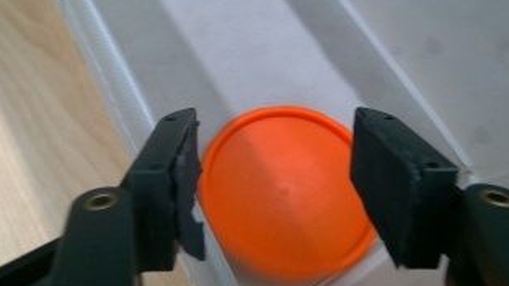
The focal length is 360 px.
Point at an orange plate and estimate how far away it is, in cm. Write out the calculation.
Position in the image: (300, 187)
Endpoints: (261, 110), (302, 280)
Span in the image = √((302 - 261)² + (280 - 110)²) = 175 px
Physical span ≈ 13.6 cm
Depth = focal length · physical span / span in the image = 360 · 13.6 / 175 = 28.0 cm
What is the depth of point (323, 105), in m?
0.348
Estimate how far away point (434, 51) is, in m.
0.329
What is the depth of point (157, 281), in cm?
26.7
